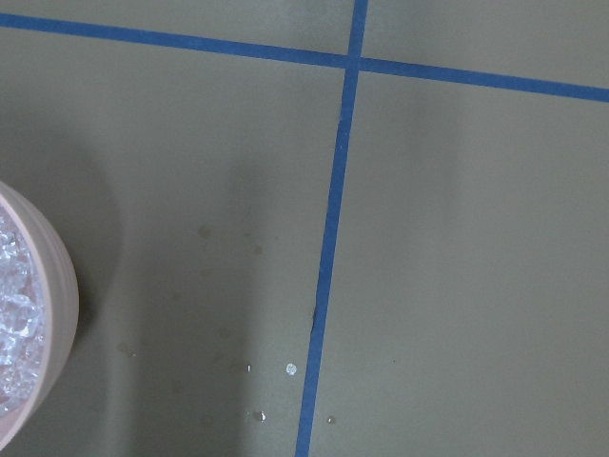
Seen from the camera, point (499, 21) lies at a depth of 13.2 inches.
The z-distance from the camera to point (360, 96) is 13.2 inches.
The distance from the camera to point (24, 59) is 13.1 inches.
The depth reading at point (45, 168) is 13.2 inches.
